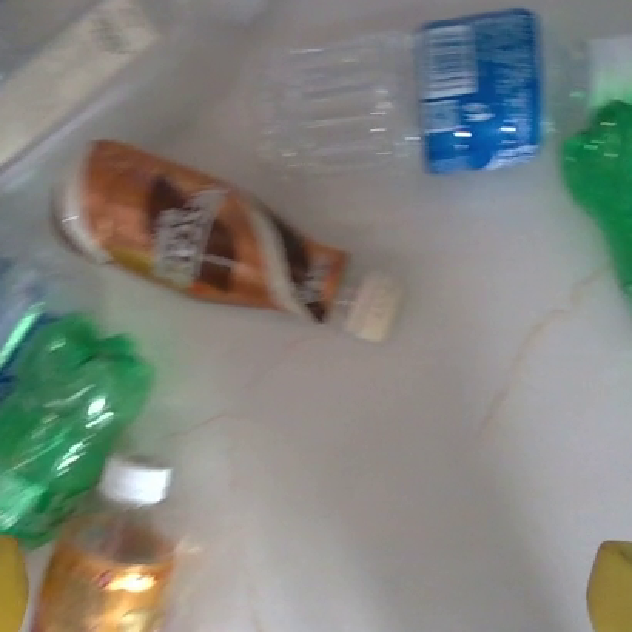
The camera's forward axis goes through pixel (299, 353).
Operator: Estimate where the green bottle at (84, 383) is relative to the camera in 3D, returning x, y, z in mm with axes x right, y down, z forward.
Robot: -98, 14, 276
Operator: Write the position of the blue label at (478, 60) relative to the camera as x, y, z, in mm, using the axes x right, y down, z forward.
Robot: 70, -113, 234
